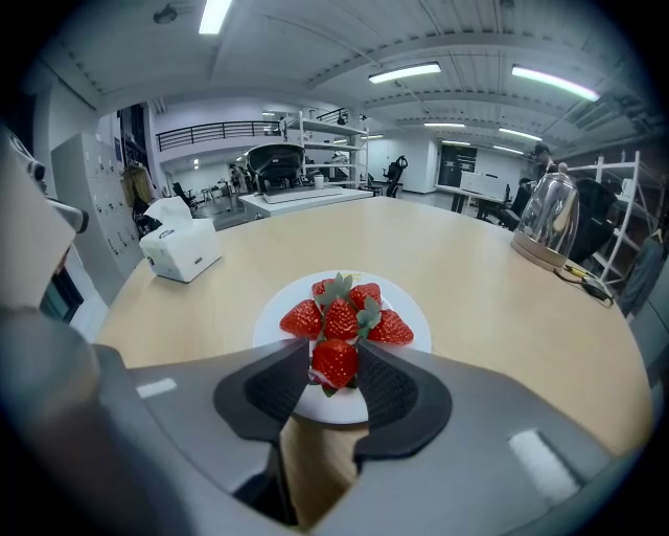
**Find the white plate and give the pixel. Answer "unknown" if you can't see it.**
[413, 307]

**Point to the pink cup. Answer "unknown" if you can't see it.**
unknown

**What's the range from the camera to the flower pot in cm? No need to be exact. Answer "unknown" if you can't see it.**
unknown

